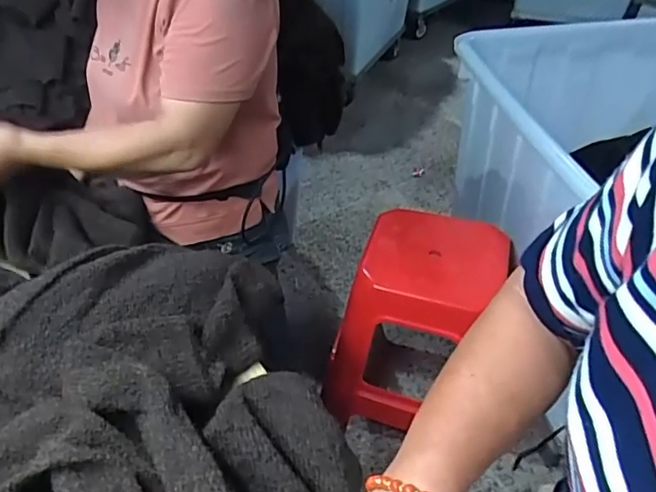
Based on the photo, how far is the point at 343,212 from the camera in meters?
2.172

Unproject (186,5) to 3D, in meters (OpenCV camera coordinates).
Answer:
(-0.178, -0.301, 0.661)

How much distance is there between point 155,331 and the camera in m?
0.635

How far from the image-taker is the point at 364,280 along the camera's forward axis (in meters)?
1.209

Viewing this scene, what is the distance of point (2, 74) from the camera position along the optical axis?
3.370 ft

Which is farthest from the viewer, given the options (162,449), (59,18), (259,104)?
(59,18)

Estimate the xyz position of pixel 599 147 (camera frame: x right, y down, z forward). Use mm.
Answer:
(752, -277, 1665)

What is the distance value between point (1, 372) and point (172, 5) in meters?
0.499

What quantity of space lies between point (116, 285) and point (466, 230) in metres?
0.921

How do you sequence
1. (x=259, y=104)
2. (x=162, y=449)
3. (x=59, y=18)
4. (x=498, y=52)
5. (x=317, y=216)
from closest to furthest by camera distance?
(x=162, y=449), (x=259, y=104), (x=59, y=18), (x=498, y=52), (x=317, y=216)

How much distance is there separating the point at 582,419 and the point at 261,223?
2.324ft

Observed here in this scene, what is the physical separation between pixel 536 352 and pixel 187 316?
1.393 feet

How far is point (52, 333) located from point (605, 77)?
1.596 meters

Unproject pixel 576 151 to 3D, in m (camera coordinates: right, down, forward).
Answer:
(0.704, -0.272, 1.693)

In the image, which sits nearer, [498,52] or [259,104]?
[259,104]

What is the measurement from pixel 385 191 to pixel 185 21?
171.4 cm

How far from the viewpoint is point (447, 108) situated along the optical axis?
2778 millimetres

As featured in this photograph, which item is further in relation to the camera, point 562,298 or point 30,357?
point 30,357

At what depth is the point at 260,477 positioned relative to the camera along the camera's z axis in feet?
1.724

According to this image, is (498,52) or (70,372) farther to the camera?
(498,52)

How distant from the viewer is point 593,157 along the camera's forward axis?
1664mm

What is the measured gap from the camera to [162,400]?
51.6cm

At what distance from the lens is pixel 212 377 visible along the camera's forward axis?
0.642m
